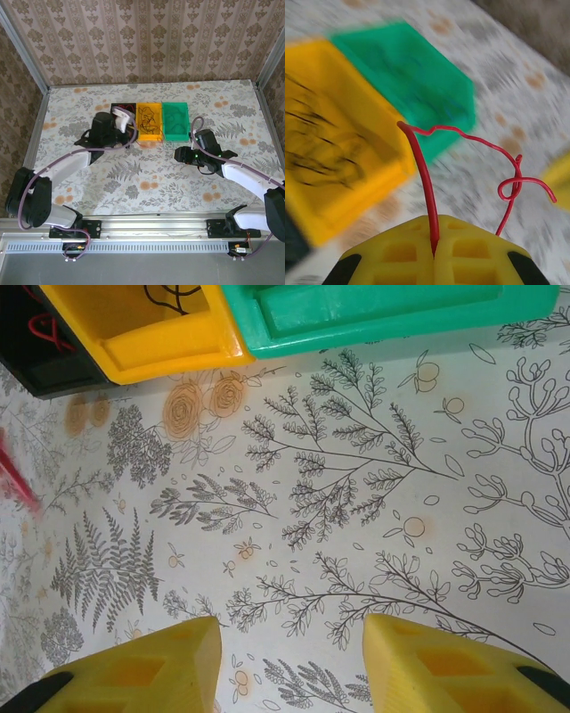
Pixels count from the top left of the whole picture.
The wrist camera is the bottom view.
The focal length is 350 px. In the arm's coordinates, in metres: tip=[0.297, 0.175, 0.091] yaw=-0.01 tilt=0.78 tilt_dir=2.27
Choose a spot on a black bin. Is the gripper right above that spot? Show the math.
Black bin: pixel (36, 360)
Where the gripper would land: (384, 593)
Gap right in the picture ~ -0.281 m
Gap up in the picture ~ 0.184 m
Picture right, in the arm's axes = (cos(yaw), sin(yaw)) = (cos(-0.01), sin(-0.01)) = (1.000, -0.010)
Picture up, in the arm's axes = (-sin(yaw), cos(yaw)) = (0.010, 1.000)
Move = gap right * picture right + gap up * picture up = -0.281 * (1.000, -0.010) + 0.184 * (0.010, 1.000) = (-0.279, 0.187) m
New position = tip + move = (0.297, 0.175) + (-0.279, 0.187) = (0.018, 0.362) m
Length of the move = sqrt((-0.279)**2 + 0.187**2) = 0.336 m
Lined up (within 0.02 m)? 0.336 >= 0.02, so no
